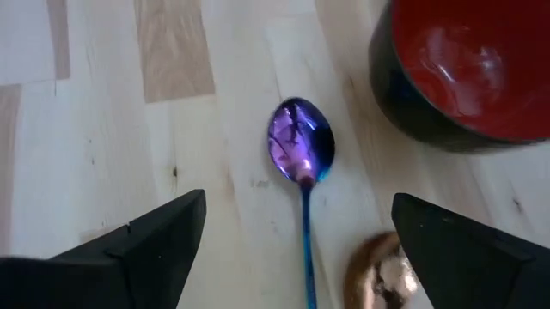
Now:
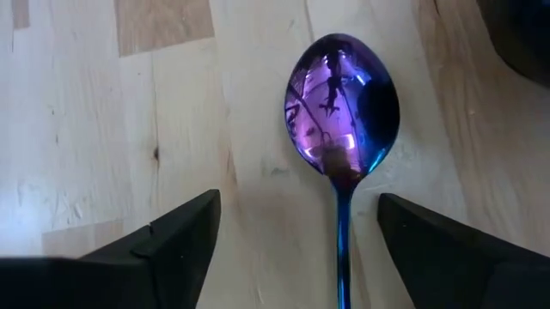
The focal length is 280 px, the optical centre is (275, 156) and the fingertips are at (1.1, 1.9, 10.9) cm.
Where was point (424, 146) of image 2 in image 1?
[350, 168]
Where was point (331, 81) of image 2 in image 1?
[291, 126]
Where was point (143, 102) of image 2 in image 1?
[164, 136]
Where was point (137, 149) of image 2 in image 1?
[160, 169]
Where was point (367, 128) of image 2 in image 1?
[316, 155]
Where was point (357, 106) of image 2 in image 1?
[310, 142]
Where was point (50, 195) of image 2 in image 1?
[87, 203]
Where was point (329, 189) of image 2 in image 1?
[297, 192]
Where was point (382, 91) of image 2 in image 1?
[324, 133]
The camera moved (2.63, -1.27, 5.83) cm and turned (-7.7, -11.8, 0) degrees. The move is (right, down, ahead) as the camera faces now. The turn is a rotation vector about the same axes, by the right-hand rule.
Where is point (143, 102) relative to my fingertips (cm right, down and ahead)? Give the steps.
In image 1: (164, 136)
Lens distortion: small
Corrected for the turn = (164, 136) rotated by (7.7, 11.8, 0) degrees = (225, 100)
Disparity in x = 225 - 143 = 82 px
Pixels from centre = 225 - 275 = -50 px
Depth = (focal length * move right - pixels from centre * move ahead) / disparity = (280 * 2.63 - (-50) * 5.83) / 82 = (736.4 - (-291.5)) / 82 = 1027.9 / 82 = 12.5 cm
Right of the camera = (x - centre x) * depth / focal length = (143 - 275) * 12.5 / 280 = -5.9 cm
Down from the camera = (y - centre y) * depth / focal length = (102 - 156) * 12.5 / 280 = -2.4 cm
From the fingertips = (right, down, depth) - fingertips = (-5.9, -2.4, 12.5) - (1.1, 1.9, 10.9) = (-7.0, -4.3, 1.6) cm
Would the fingertips close on that exact spot? no
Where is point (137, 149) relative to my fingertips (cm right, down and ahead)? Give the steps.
In image 1: (160, 169)
Lens distortion: small
Corrected for the turn = (160, 169) rotated by (7.7, 11.8, 0) degrees = (223, 132)
Disparity in x = 223 - 137 = 86 px
Pixels from centre = 223 - 275 = -52 px
Depth = (focal length * move right - pixels from centre * move ahead) / disparity = (280 * 2.63 - (-52) * 5.83) / 86 = (736.4 - (-303.16)) / 86 = 1039.56 / 86 = 12.1 cm
Right of the camera = (x - centre x) * depth / focal length = (137 - 275) * 12.1 / 280 = -6.0 cm
Down from the camera = (y - centre y) * depth / focal length = (149 - 156) * 12.1 / 280 = -0.3 cm
From the fingertips = (right, down, depth) - fingertips = (-6.0, -0.3, 12.1) - (1.1, 1.9, 10.9) = (-7.1, -2.2, 1.2) cm
Would the fingertips close on that exact spot? no
